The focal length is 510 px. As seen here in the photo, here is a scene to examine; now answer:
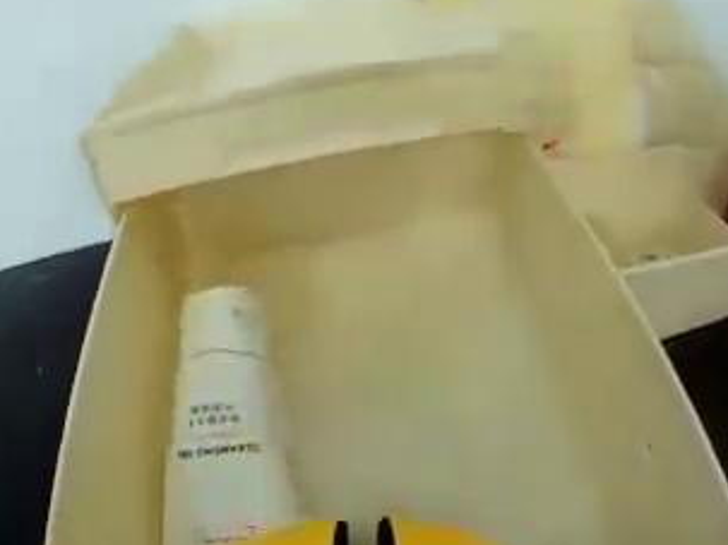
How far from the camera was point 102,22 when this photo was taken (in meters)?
0.275

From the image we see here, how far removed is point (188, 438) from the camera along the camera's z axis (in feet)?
0.401

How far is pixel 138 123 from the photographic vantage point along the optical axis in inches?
4.93

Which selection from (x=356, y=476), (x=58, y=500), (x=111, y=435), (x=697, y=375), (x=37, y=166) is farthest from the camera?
(x=37, y=166)

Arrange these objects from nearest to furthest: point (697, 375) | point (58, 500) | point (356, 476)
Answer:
1. point (58, 500)
2. point (356, 476)
3. point (697, 375)

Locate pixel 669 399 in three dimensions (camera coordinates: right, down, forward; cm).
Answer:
(6.4, 2.6, 9.1)

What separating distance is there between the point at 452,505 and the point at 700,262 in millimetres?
162

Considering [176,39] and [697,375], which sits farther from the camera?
[176,39]

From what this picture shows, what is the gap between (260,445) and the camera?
0.123 metres

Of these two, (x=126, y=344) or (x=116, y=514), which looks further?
(x=126, y=344)

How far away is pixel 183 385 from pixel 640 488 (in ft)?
0.400

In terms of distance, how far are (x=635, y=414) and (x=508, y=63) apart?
98mm

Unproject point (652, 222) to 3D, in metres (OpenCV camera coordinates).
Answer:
(0.166, -0.030, 0.260)

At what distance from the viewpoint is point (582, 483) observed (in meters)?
0.119

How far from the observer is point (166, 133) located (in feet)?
0.422

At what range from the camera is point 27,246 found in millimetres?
358

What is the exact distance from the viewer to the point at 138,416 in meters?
0.120

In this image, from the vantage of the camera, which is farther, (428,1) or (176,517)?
(428,1)

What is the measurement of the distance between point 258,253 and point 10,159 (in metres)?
0.275

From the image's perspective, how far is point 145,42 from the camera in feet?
0.954

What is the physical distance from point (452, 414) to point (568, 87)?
0.202 m

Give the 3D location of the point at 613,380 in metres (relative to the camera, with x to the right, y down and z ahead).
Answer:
(0.061, 0.026, 0.112)

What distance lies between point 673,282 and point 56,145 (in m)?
0.396
